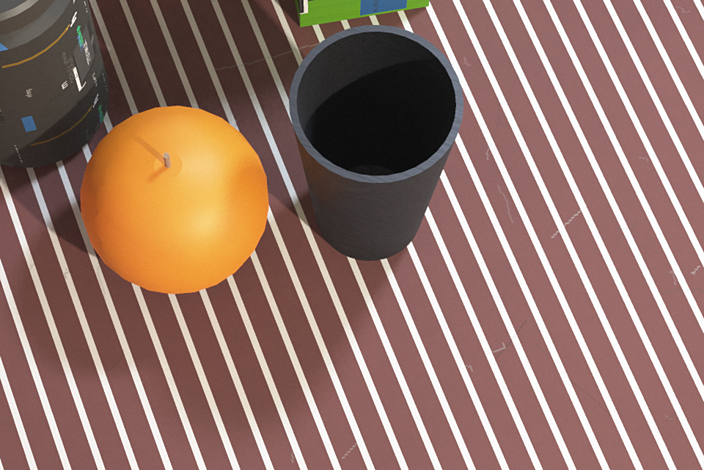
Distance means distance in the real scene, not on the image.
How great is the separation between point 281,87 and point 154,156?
0.113 metres

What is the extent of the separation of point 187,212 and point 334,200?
6.1 cm

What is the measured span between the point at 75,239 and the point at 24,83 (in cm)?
9.6

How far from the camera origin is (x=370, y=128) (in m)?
0.775

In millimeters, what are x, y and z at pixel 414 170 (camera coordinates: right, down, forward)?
(24, -25, 684)

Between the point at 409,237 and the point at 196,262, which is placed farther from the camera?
the point at 409,237

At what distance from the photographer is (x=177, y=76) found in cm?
82.4

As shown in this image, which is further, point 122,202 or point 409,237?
point 409,237

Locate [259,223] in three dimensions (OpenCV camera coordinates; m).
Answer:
(-0.039, -0.005, 0.750)

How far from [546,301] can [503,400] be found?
51 mm

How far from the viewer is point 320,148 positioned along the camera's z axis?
0.764m

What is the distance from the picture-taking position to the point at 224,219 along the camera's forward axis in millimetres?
730

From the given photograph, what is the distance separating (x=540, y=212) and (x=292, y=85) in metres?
0.160

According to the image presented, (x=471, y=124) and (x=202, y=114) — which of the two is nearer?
(x=202, y=114)

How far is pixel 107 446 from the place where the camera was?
759 millimetres

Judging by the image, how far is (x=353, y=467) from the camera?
75.8 cm

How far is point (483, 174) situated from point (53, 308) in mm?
204

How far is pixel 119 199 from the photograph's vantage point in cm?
72.7

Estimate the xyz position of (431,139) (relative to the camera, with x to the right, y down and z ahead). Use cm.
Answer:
(3.4, -4.1, 74.8)

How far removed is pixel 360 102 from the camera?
2.475 ft

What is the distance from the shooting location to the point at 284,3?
33.05 inches
